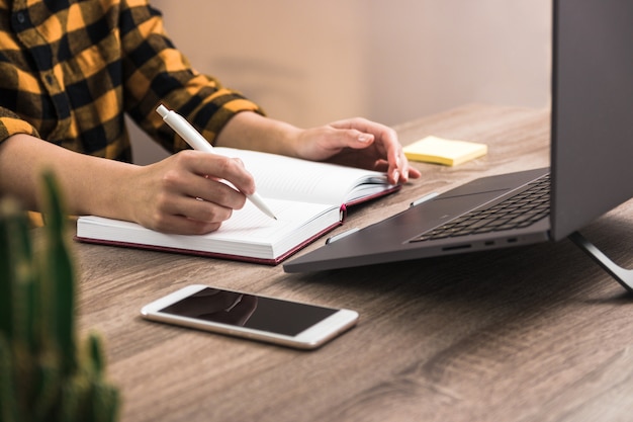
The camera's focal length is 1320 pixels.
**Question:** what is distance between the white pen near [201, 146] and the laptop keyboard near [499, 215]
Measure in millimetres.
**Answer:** The distance is about 256 millimetres.

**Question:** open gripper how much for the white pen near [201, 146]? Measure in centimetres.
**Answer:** roughly 1.0 centimetres

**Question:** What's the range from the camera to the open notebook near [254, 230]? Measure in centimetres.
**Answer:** 101.0 centimetres.

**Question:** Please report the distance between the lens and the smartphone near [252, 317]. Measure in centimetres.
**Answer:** Maybe 87.1 centimetres.

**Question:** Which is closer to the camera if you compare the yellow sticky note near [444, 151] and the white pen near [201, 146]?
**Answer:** Pretty sure it's the white pen.

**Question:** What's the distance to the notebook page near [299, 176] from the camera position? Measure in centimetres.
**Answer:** 113.4 centimetres from the camera.

